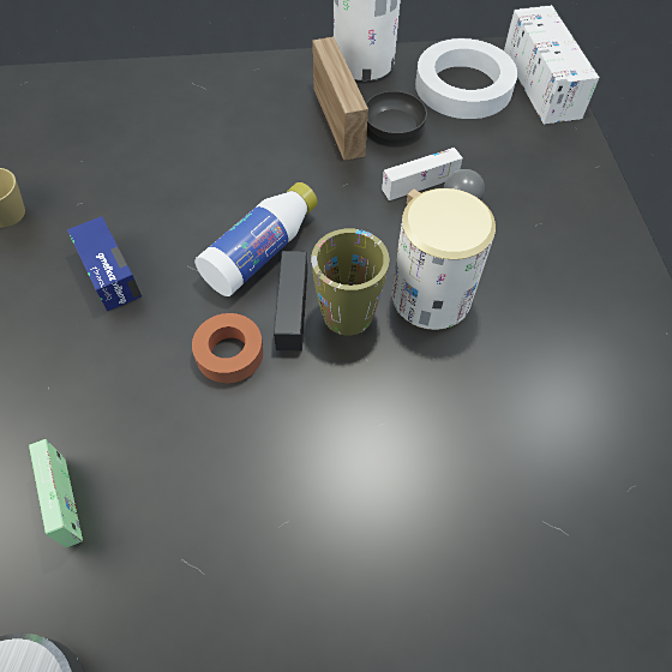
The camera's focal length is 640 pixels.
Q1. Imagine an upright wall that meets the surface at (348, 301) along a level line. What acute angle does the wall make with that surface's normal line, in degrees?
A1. 86°

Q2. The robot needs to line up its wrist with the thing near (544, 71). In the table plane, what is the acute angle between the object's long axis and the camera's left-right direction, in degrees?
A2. 78°

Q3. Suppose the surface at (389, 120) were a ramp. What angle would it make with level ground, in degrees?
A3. 0°

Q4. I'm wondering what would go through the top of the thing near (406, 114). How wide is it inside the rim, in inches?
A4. 2.7 in

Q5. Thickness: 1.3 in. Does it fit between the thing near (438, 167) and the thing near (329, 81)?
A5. yes

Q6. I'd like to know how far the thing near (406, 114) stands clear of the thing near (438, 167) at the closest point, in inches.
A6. 1.9 in

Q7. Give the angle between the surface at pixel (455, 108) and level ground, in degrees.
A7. 90°

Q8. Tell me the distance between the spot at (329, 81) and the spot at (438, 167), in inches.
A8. 5.8 in

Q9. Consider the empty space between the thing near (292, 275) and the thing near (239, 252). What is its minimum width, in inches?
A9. 0.3 in

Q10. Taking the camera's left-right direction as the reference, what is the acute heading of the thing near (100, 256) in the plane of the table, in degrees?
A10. 60°

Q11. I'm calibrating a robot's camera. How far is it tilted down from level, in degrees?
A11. 59°

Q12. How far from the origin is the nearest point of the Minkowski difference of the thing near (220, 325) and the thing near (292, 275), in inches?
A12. 0.4 in

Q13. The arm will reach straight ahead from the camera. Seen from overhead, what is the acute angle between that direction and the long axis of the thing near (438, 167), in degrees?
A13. 65°

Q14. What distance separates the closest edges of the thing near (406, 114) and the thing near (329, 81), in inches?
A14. 0.4 in

